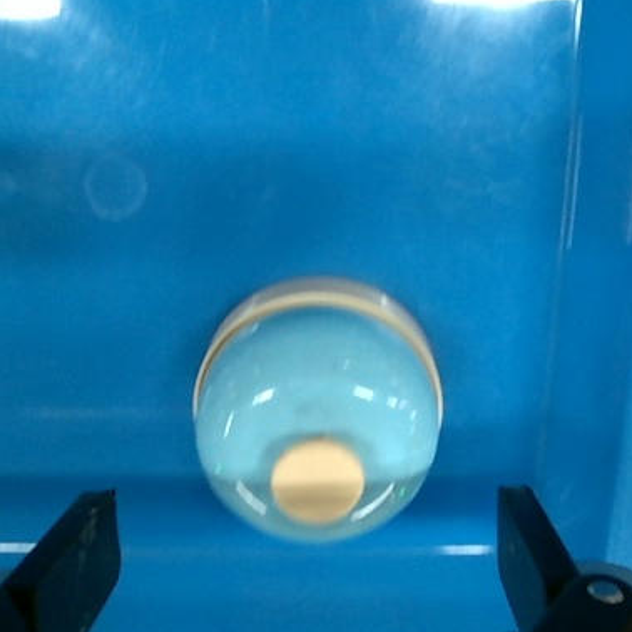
Question: Do you have the blue bell in sight? Yes or no?
Answer: Yes

